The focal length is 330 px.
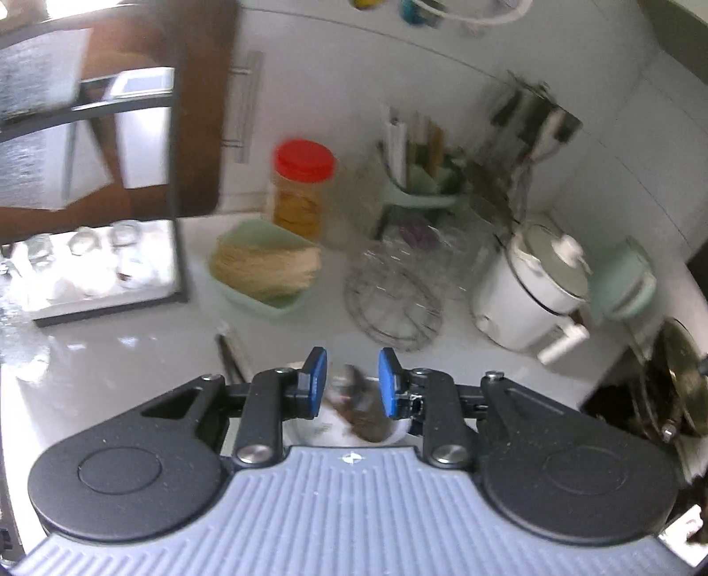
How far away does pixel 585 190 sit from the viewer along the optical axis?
2.977 ft

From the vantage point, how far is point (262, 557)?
0.115ft

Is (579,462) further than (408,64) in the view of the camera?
No

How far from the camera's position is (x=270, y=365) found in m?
0.419

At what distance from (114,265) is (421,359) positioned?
479mm

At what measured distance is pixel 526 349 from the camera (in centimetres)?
59.2

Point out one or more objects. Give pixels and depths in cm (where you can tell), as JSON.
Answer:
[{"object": "jar", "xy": [305, 432]}, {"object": "rice cooker", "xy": [535, 288], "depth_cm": 46.9}]

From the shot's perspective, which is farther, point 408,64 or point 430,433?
point 408,64

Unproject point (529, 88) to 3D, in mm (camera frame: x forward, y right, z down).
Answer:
(483, 329, -356)

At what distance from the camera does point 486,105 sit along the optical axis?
56.5 cm

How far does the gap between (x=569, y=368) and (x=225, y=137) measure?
2.557 ft

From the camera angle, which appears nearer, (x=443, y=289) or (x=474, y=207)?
(x=474, y=207)

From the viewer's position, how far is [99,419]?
288 mm

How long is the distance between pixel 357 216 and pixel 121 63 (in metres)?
0.417

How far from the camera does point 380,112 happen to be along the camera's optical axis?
50.3 cm

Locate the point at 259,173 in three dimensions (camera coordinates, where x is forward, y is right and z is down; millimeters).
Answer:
(519, -156, -176)

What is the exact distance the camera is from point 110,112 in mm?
190

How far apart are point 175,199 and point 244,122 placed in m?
0.155
